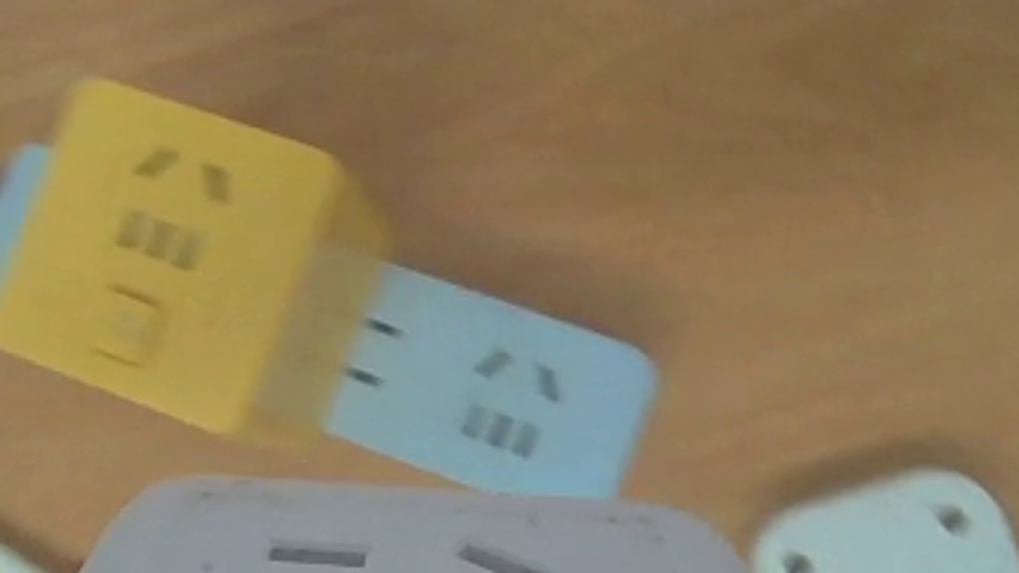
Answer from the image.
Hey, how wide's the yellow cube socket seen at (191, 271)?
3.1 in

